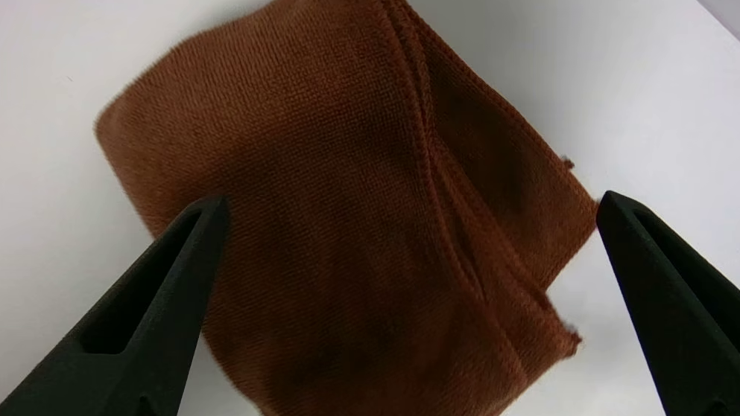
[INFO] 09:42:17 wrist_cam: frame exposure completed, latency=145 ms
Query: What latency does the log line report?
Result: The log line reports a latency of 145 ms.
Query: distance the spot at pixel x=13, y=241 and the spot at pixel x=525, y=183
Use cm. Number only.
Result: 18.9
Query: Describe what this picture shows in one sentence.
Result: A folded reddish-brown cloth lies on a plain white surface, with two black gripper fingers reaching in from the lower left and right.
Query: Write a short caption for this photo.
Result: Brown cloth between two black gripper fingers
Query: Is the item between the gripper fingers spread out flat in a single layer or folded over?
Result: It is folded over on itself.
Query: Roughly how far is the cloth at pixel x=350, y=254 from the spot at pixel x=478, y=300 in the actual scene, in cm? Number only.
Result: 4.4
